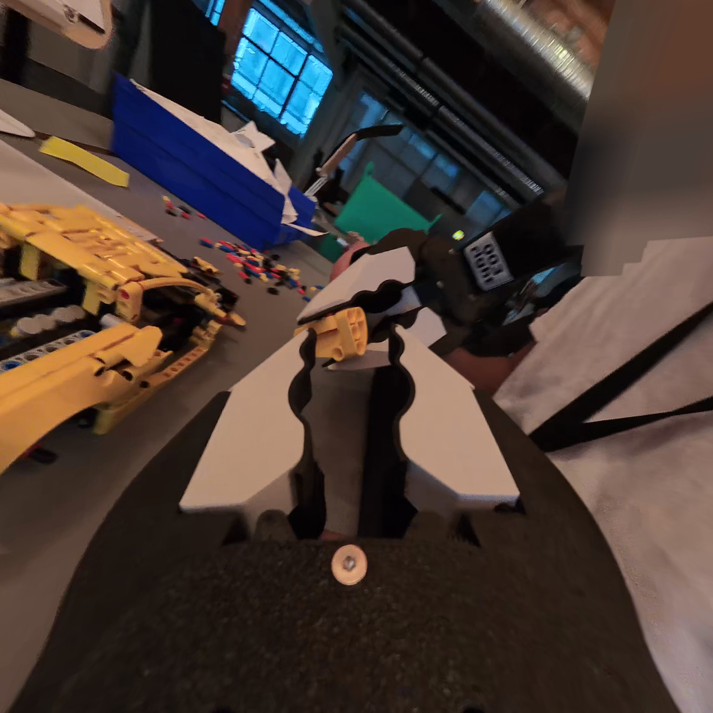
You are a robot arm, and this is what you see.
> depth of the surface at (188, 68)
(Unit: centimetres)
The depth is 111.3 centimetres.
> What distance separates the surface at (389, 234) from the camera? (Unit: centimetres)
Depth: 20.3 centimetres.
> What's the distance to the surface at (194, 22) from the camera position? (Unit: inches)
Roughly 42.6 inches from the viewpoint.
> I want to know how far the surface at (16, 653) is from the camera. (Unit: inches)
Depth: 3.7 inches.
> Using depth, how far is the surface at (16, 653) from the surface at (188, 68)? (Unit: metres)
Looks like 1.633 metres.
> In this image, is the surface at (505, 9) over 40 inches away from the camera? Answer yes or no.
Yes
